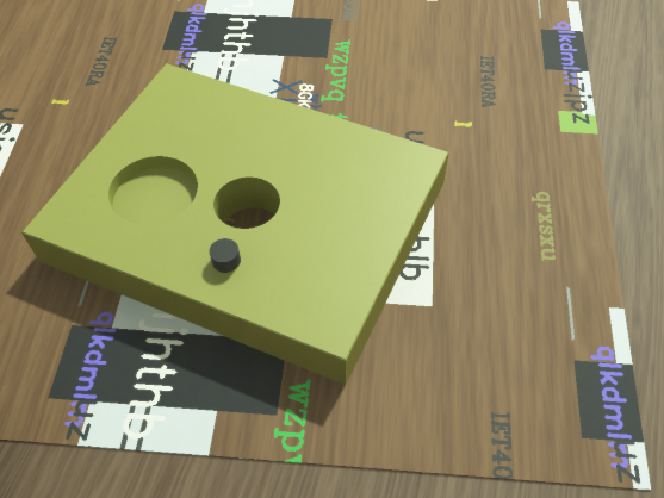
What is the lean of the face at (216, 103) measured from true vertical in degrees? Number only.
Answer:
90
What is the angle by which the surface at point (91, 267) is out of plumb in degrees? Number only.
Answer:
0
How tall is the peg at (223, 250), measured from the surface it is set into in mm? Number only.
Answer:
7
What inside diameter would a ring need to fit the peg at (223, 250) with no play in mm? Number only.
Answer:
12
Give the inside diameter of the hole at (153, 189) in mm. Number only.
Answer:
39
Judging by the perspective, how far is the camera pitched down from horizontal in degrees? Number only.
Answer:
54
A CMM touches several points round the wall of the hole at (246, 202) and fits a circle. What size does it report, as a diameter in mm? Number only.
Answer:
29
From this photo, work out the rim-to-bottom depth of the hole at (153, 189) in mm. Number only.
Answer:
7
